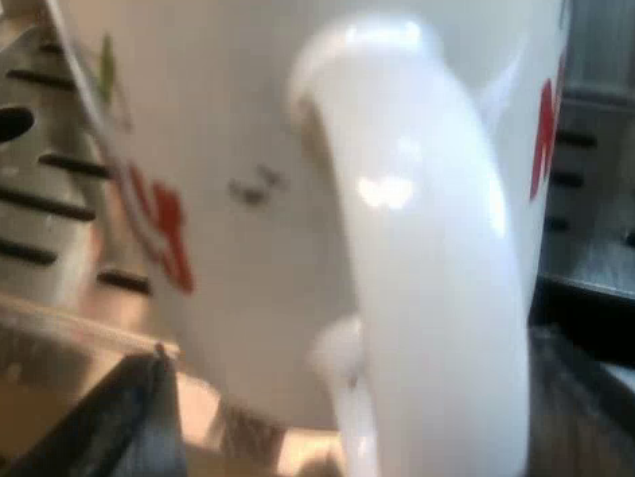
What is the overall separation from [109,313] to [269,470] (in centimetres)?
5.5

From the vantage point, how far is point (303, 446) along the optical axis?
0.156 m

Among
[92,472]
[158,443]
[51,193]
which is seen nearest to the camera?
[92,472]

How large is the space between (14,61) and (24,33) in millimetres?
19

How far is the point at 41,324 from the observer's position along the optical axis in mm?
185

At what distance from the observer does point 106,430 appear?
0.338 ft

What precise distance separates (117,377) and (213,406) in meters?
0.050

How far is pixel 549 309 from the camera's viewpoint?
0.177 metres

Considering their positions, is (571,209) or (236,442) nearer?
(236,442)

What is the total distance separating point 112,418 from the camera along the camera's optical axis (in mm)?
105

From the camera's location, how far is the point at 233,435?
0.159 m

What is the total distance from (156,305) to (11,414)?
4.0 cm

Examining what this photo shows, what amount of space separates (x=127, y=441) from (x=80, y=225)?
113 millimetres

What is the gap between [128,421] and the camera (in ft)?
0.352

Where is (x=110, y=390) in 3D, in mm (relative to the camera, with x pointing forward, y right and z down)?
(112, -28, 21)

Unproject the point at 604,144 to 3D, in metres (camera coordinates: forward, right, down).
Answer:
(0.205, 0.072, -0.023)

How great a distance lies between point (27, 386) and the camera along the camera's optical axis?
0.174 meters

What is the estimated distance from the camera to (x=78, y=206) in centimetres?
21.4

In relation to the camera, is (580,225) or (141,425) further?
(580,225)

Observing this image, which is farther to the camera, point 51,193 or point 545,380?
point 51,193

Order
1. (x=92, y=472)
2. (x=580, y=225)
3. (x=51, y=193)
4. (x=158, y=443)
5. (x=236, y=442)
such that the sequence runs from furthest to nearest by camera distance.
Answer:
1. (x=51, y=193)
2. (x=580, y=225)
3. (x=236, y=442)
4. (x=158, y=443)
5. (x=92, y=472)

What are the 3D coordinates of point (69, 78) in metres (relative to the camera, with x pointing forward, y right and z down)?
(0.257, -0.077, -0.050)
